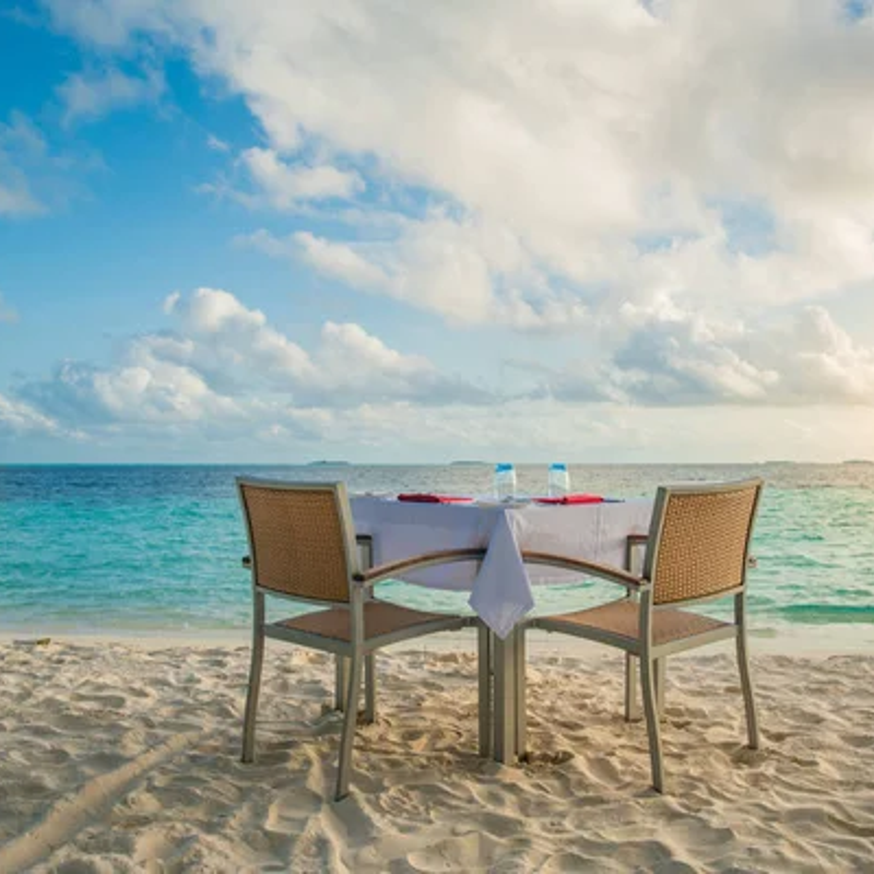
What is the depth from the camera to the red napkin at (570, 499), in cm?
310.8
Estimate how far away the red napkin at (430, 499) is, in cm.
309.8
